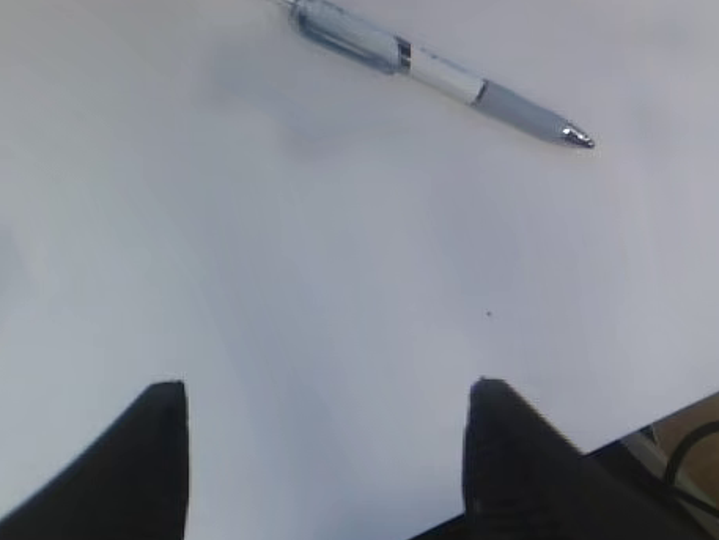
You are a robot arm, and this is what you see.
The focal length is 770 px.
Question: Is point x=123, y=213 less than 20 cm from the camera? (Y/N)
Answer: N

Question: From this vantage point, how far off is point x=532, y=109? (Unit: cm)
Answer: 32.7 cm or so.

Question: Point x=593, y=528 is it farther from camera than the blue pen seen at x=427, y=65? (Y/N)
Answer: N

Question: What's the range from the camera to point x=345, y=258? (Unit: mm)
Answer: 313 mm from the camera.

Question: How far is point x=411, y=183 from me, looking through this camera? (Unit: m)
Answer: It's roughly 0.321 m from the lens.

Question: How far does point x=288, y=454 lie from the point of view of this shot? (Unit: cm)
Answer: Its depth is about 30.7 cm.

